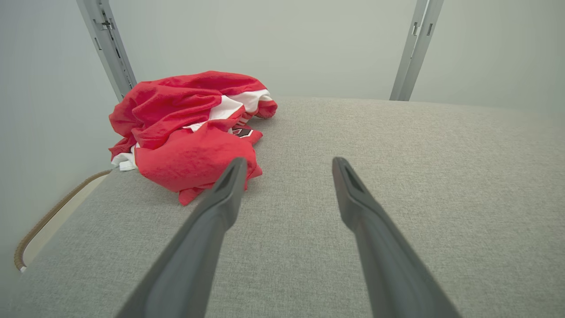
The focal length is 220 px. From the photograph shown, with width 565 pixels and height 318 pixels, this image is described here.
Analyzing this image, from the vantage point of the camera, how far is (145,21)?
70.2 centimetres

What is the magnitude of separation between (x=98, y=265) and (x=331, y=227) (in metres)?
0.236

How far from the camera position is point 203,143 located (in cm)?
21.7

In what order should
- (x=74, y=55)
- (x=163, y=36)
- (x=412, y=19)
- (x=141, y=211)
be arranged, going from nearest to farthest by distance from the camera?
1. (x=141, y=211)
2. (x=74, y=55)
3. (x=412, y=19)
4. (x=163, y=36)

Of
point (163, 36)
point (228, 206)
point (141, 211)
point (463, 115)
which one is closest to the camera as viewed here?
point (228, 206)

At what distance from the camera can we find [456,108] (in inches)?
18.11

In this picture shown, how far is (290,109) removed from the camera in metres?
0.437

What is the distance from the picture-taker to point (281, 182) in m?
0.274

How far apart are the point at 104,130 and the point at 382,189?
0.801 meters

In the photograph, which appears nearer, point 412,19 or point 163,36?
point 412,19

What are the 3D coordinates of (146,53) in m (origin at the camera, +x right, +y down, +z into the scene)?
(-0.492, -0.358, 0.765)

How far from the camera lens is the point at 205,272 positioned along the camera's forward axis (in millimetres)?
64

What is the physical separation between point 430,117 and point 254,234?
394 mm

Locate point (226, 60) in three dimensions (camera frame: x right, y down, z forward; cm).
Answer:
(-19.7, -32.6, 76.0)

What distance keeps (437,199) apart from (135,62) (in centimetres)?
98.4

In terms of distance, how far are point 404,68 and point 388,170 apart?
23.98 inches

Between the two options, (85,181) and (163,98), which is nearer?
(163,98)

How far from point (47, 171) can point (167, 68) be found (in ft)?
1.614

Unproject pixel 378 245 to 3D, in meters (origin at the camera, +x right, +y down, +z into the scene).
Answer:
(0.029, 0.028, 0.065)

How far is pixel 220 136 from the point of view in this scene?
0.235m

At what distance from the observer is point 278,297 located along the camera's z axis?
0.184 meters

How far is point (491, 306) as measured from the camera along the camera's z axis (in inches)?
6.81

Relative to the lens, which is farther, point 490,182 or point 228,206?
point 490,182
